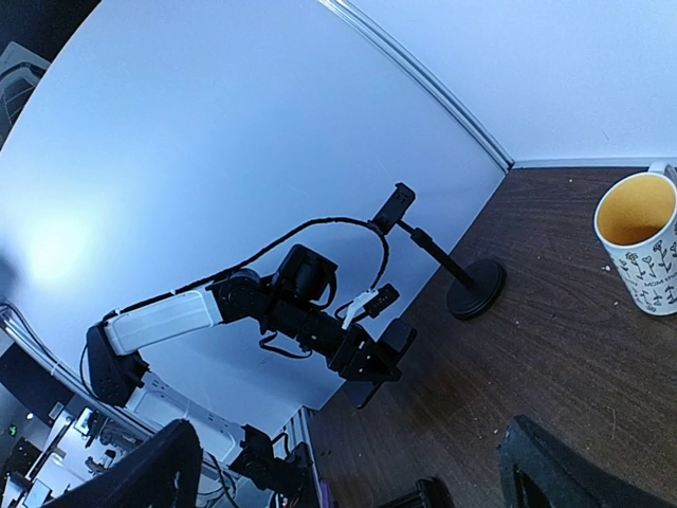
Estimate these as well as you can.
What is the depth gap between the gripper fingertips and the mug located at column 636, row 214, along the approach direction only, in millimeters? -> 200
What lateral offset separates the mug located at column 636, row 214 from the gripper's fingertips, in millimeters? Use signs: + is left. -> -284
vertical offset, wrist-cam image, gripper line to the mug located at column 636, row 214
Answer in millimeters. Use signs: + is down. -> -12
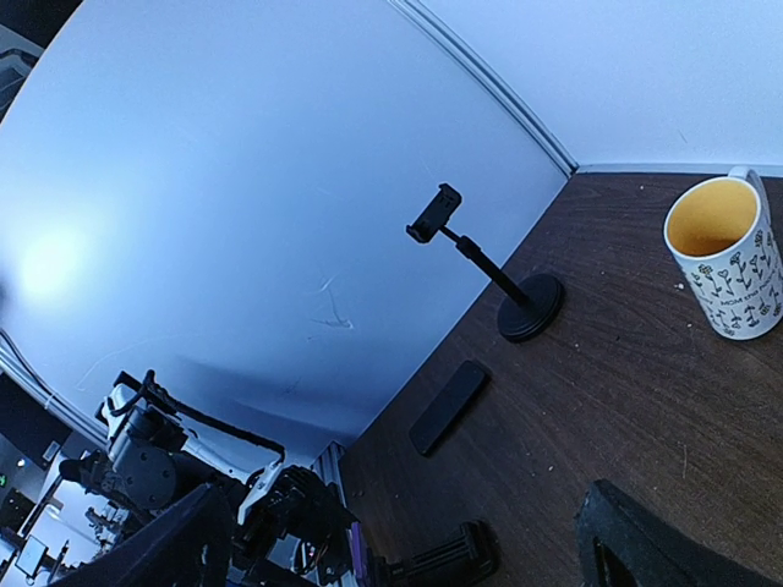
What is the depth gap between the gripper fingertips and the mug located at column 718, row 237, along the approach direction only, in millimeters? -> 220
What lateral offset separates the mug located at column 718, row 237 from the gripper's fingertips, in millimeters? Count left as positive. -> -280
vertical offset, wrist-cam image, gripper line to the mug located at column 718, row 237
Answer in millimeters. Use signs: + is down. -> -14
